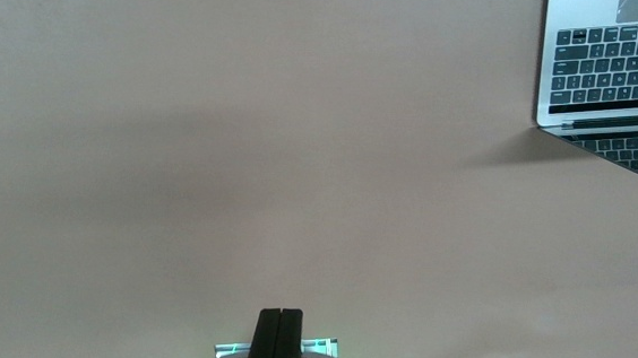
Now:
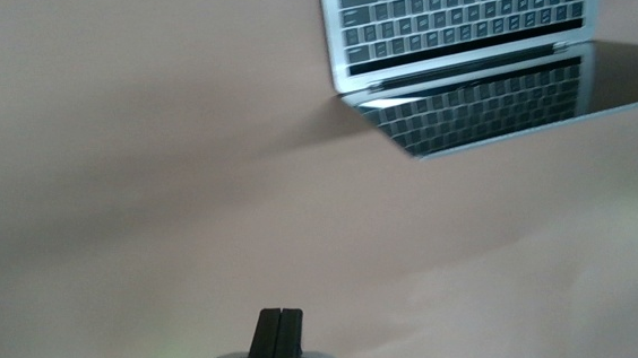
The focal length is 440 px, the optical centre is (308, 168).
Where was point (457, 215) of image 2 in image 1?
[612, 246]
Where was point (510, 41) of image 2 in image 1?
out of view
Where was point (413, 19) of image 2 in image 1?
[612, 75]
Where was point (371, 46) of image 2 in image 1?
[572, 92]
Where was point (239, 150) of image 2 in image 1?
[446, 159]
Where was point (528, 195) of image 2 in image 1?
out of view
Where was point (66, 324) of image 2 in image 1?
[276, 275]
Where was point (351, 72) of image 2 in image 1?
[550, 111]
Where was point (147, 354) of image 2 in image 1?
[327, 314]
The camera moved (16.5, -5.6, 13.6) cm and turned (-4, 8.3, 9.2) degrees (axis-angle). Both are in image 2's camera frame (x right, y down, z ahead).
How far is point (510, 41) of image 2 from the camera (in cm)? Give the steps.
In image 1: out of view, so can't triangulate
Depth by eye ≈ 47.3 cm
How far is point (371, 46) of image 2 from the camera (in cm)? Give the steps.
In image 1: (572, 92)
Lens distortion: small
With the camera's turn undone = (572, 92) rotated by (4, -8.3, -9.2) degrees = (479, 32)
Disparity in x = 479 − 371 = 108 px
Pixels from centre = 479 − 308 = 171 px
Depth = (focal length × move right − pixels from centre × move ahead) / disparity = (440 × 16.5 − 171 × 13.6) / 108 = (7260 − 2325.6) / 108 = 4934.4 / 108 = 45.7 cm
